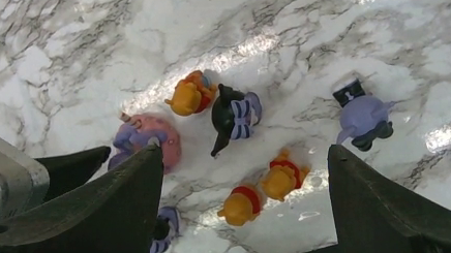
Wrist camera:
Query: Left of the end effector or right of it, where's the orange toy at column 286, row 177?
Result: Right
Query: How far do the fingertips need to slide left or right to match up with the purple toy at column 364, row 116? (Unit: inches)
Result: Right by 3.3 in
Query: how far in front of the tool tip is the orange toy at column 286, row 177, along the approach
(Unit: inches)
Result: 2.9 in
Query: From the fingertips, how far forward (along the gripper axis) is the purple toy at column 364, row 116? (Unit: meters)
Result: 0.101 m
